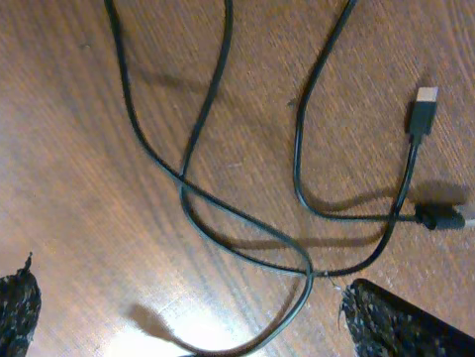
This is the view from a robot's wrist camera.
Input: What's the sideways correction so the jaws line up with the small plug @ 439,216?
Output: Approximately 13 centimetres to the right.
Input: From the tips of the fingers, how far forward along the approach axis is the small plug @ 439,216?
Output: Still 7 centimetres.
